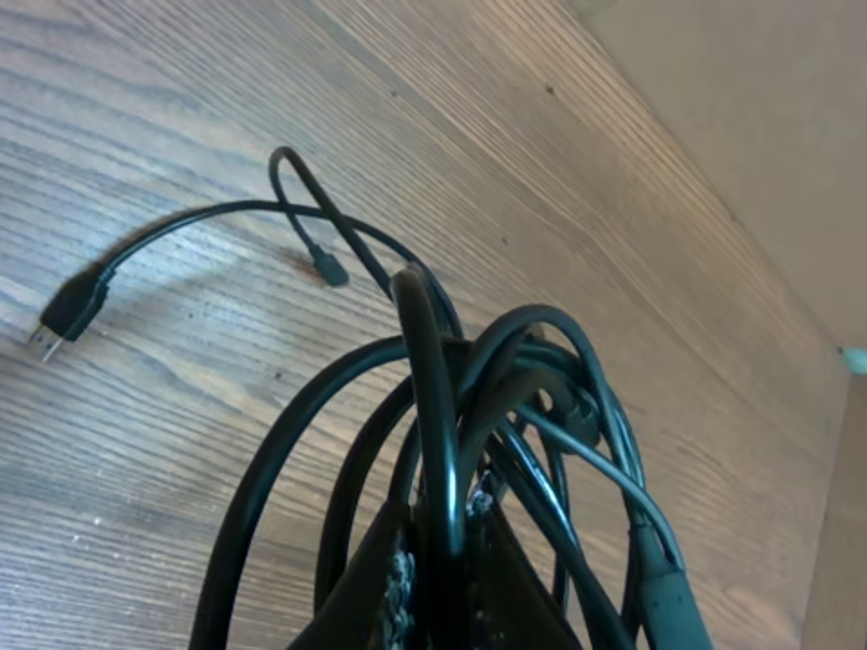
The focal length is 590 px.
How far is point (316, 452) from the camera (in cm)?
34.1
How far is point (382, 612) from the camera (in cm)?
6.2
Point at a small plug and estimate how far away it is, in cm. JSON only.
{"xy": [73, 307], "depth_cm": 26.2}
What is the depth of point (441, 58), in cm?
39.2
